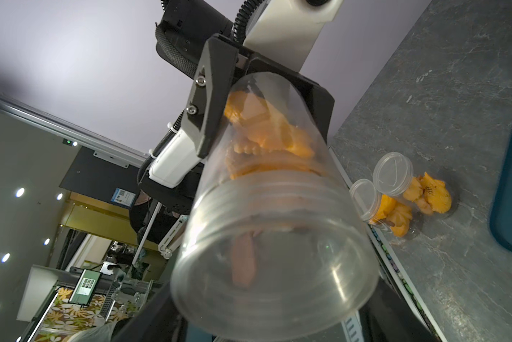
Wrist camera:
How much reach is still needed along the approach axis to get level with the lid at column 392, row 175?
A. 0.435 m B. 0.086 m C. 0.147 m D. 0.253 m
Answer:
D.
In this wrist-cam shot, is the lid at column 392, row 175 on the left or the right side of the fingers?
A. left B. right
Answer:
B.
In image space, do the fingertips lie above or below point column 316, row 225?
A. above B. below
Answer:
B.
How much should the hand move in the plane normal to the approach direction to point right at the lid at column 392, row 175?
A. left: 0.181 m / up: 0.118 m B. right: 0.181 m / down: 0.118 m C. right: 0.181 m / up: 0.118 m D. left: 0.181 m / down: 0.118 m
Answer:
B.
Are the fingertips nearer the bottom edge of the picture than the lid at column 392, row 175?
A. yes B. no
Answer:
A.
